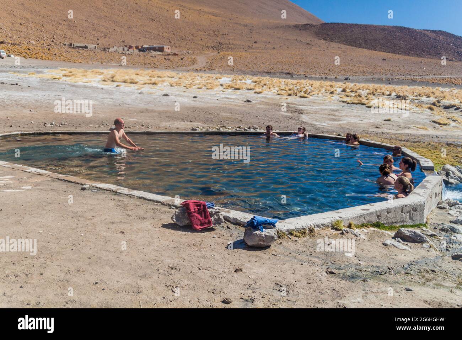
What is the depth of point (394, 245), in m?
5.594
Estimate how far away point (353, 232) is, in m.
5.867
